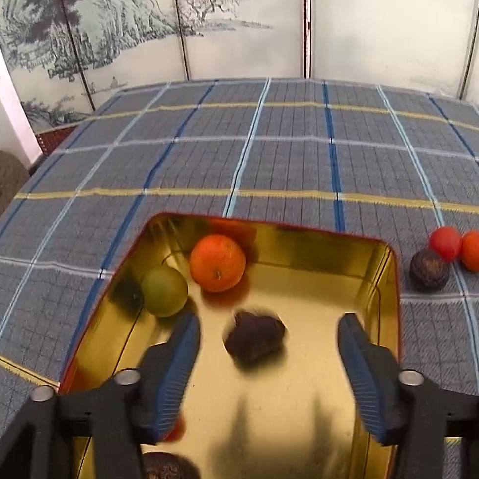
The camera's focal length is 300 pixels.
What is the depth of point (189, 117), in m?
0.423
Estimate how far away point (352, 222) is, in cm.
26.7
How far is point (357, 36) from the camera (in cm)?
67.5
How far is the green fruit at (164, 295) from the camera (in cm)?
20.4
